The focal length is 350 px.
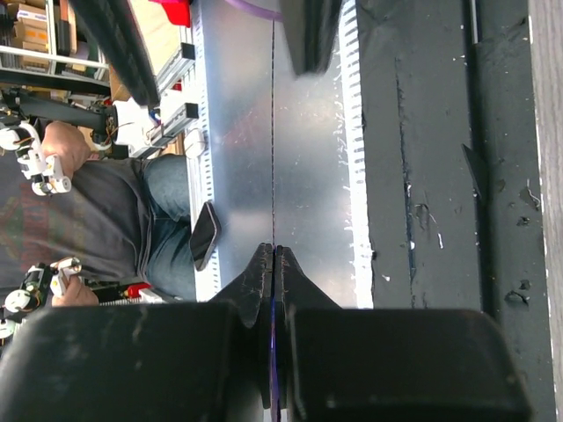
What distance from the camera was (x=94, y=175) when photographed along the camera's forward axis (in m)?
0.95

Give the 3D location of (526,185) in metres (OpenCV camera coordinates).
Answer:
(0.173, -0.018, 0.242)

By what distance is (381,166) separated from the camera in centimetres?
33.3

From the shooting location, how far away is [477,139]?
0.875 feet

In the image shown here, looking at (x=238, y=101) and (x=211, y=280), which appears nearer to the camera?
(x=238, y=101)

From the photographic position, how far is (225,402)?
0.04 m

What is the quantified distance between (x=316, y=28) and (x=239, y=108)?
48.8 cm

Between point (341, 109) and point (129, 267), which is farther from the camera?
point (129, 267)

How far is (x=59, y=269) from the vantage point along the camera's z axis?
0.79 m

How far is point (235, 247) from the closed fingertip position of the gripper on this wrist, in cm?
45.3

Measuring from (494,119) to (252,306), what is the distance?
0.26 m

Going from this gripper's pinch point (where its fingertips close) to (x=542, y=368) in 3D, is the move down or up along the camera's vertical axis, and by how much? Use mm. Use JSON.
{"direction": "down", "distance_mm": 93}

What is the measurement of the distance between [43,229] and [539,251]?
1001 mm

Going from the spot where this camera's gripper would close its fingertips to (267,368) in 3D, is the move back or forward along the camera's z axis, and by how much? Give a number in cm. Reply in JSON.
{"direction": "back", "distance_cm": 7.6}

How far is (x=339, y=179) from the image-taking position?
14.98 inches

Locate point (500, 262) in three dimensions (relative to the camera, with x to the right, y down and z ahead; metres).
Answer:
(0.165, 0.039, 0.258)

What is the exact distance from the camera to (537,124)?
0.748 feet

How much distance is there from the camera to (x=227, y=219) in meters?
0.61

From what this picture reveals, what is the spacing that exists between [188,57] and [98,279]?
69.3 centimetres

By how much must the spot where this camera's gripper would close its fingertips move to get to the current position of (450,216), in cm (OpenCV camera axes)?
(14.1, -1.3, 13.2)

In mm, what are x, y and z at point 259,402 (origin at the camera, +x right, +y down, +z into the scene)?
(-5, 44, 79)

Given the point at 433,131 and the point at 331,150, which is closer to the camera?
the point at 433,131

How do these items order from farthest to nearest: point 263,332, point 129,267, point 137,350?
point 129,267, point 263,332, point 137,350

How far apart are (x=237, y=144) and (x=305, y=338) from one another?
54.3 cm

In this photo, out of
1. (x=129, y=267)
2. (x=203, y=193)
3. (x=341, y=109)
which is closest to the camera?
(x=341, y=109)

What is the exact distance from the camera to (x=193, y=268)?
83.4 centimetres

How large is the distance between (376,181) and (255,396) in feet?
0.96
